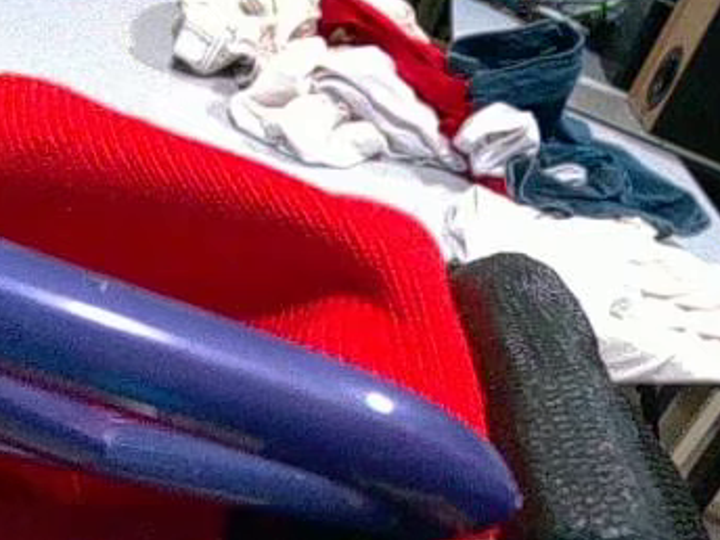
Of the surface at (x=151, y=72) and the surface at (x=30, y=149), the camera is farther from the surface at (x=151, y=72).
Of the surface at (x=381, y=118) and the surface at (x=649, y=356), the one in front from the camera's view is the surface at (x=649, y=356).
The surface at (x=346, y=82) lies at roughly 79.8 cm from the camera.
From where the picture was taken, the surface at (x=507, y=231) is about 73.5 cm away.
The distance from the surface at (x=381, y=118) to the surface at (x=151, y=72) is 22.6 cm.
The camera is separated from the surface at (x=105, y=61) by 77.5 cm.
